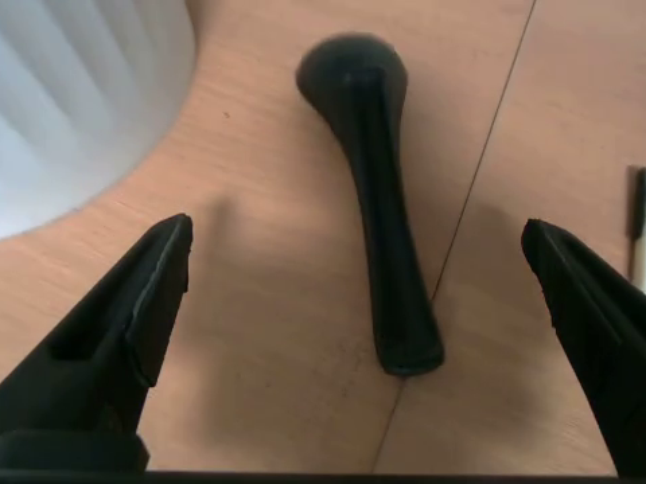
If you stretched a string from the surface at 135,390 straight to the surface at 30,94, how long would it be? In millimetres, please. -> 104 mm
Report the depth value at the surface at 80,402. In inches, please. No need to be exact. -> 3 in
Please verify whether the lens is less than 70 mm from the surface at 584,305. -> No
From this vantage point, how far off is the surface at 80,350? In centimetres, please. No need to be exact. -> 8 cm
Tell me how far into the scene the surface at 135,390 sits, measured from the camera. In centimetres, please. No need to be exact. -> 9 cm
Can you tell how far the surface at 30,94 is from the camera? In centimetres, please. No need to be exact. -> 14 cm
